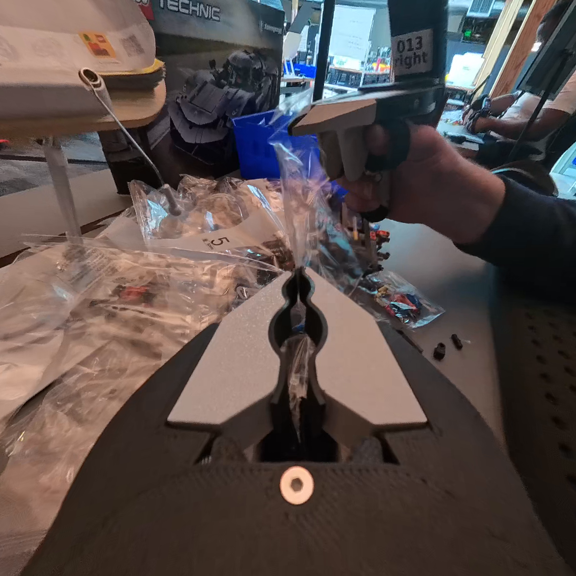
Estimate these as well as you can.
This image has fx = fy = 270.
- Please report the distance between the lens and the point at x=190, y=104. Answer in a sentence.
- I'd say 17.6 inches.
- Length of the straight line joining the point at x=190, y=104 and the point at x=472, y=195? Tell me briefly.
- ~17.0 inches
- From where the camera sits, does the point at x=500, y=77 lie nearer than the point at x=472, y=195?
- Nope
- Is the point at x=132, y=41 farther from the camera than the point at x=418, y=63, or is it the other way around? Answer in a sentence.
- I'd go with the point at x=418, y=63.
- How distant is the point at x=132, y=41 from the point at x=418, y=63? Answer in a sentence.
- I get 9.3 inches.
- Does the point at x=520, y=308 or the point at x=321, y=65 sit farther from the camera? Tell me briefly.
- The point at x=321, y=65, by depth.
